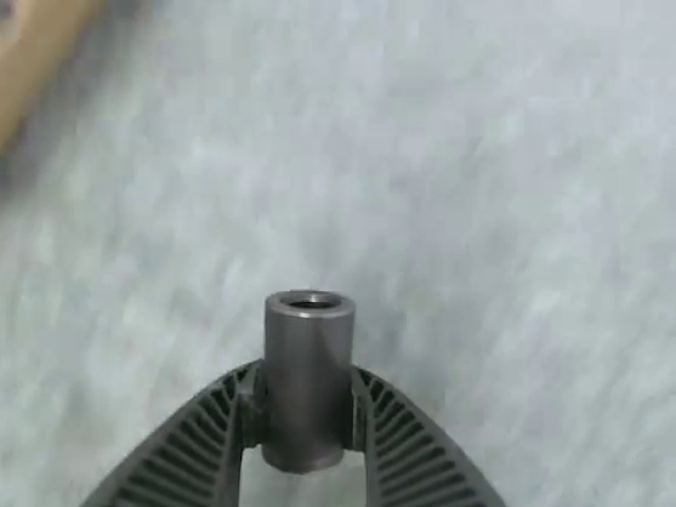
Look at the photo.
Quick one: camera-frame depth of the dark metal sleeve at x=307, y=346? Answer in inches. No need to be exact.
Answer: ~4in
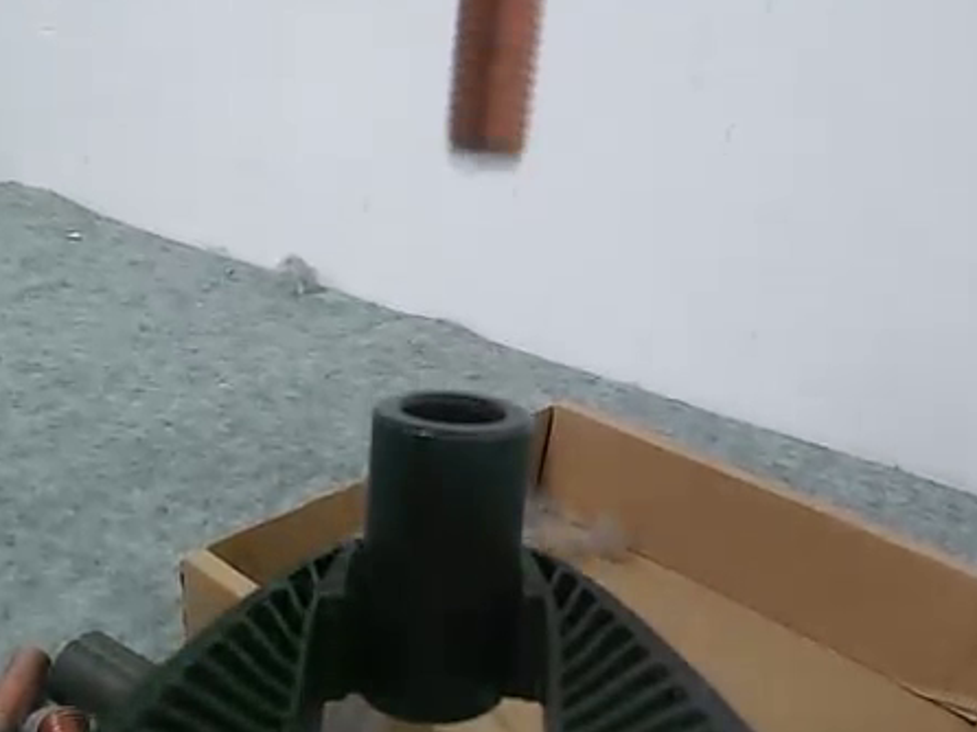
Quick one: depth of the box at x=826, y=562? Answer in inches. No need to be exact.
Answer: ~12in
